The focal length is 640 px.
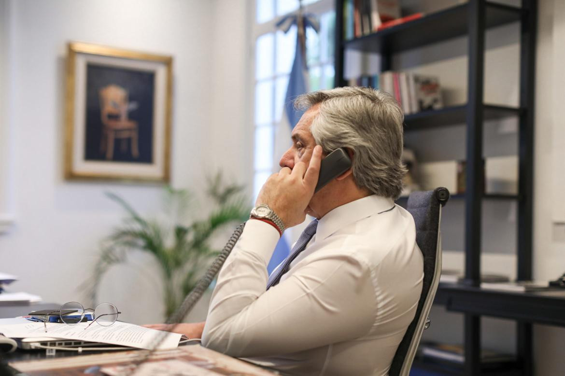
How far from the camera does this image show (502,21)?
3031 millimetres

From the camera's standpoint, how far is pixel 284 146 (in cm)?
398

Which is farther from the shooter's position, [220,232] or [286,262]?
[220,232]

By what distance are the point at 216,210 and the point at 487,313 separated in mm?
2959

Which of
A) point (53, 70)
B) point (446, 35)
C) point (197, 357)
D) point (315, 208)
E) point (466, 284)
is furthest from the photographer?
point (53, 70)

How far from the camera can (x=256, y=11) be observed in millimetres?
5055

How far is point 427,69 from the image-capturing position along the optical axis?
3525 mm

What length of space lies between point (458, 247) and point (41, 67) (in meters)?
3.22

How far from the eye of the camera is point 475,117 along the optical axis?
281 centimetres

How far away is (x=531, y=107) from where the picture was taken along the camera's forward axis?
292 cm

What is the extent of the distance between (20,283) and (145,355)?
3.85 metres

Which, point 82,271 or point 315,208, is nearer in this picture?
point 315,208

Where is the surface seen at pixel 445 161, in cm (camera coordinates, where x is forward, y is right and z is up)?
(337, 86, 14)

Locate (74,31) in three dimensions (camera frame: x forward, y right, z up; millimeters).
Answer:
(4801, -1569, 1178)

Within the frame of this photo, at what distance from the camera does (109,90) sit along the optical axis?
4.90m

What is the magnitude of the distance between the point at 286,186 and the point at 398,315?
376 millimetres

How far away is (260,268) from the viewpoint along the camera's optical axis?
52.5 inches

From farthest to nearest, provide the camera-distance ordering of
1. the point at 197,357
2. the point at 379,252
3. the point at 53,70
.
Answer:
the point at 53,70 > the point at 379,252 > the point at 197,357

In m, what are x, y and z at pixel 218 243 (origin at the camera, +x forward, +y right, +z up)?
(5.18, -0.52, -0.45)

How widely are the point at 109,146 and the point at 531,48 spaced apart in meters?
3.19

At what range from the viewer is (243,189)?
195 inches

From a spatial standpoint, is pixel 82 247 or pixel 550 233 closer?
pixel 550 233

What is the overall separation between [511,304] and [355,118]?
1.36 metres
